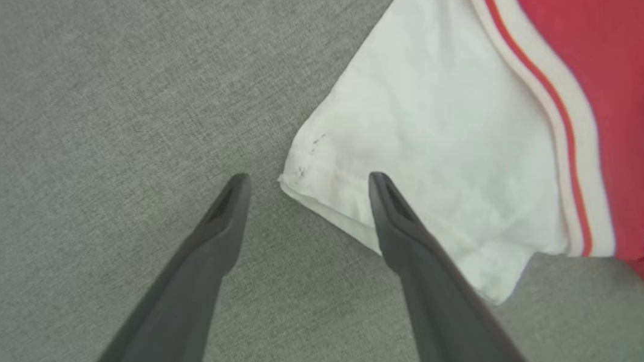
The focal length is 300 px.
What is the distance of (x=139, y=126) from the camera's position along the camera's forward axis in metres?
0.14

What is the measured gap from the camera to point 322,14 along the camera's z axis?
13.2cm

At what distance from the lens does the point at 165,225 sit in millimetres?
141

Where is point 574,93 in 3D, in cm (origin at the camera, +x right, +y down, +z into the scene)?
(10.9, -3.8, 13.0)

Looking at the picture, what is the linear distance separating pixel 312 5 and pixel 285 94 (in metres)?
0.04

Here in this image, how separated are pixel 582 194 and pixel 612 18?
3.04 inches

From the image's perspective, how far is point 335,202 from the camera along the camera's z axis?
5.55 inches

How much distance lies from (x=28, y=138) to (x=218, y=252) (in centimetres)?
14.3

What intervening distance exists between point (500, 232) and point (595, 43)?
9.2 centimetres

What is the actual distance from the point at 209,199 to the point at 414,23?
4.92 inches

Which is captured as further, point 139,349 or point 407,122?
point 407,122

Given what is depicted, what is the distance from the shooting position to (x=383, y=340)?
0.15m

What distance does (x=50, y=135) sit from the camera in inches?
5.31

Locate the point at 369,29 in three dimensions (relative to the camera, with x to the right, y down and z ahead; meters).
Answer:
(0.022, -0.070, 0.133)

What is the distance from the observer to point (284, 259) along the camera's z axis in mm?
145

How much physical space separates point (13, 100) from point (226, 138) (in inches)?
4.61

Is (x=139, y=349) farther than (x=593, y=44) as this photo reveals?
No

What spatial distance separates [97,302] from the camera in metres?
0.14

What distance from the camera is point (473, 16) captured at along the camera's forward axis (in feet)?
0.43

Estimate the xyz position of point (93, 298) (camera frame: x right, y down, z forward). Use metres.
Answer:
(-0.119, 0.061, 0.145)

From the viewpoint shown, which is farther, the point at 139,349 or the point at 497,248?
the point at 497,248
